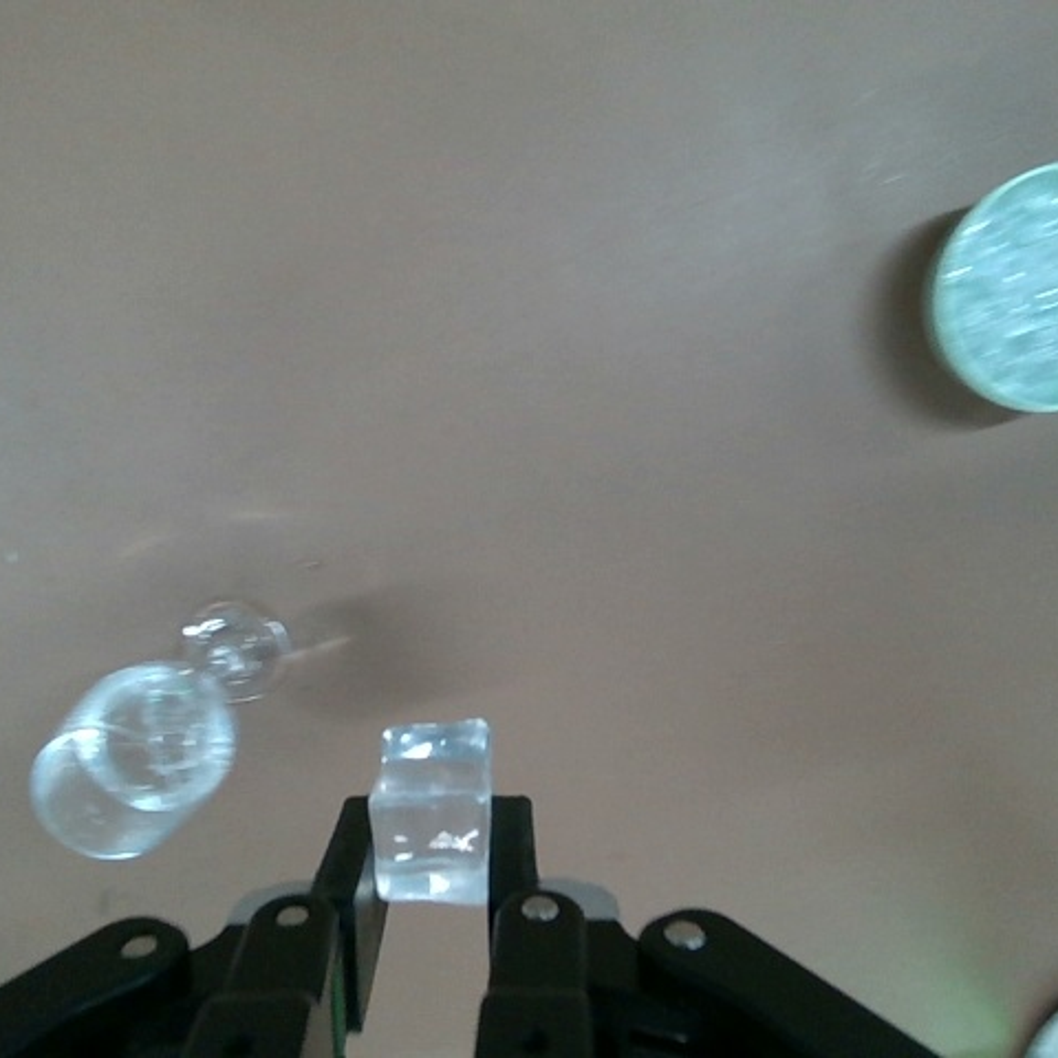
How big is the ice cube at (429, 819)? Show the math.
Actual span ≈ 3.2 cm
Edges: (429, 724), (429, 902)
Span in pixels = 902 − 724 = 178 px
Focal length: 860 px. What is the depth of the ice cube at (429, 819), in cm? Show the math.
Depth = focal length × actual span / span in pixels = 860 × 3.2 / 178 = 15.5 cm
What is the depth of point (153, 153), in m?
0.508
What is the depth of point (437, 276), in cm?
52.1
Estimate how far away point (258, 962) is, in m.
0.106
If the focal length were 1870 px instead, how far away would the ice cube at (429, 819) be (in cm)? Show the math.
Depth = focal length × actual span / span in pixels = 1870 × 3.2 / 178 = 33.6 cm
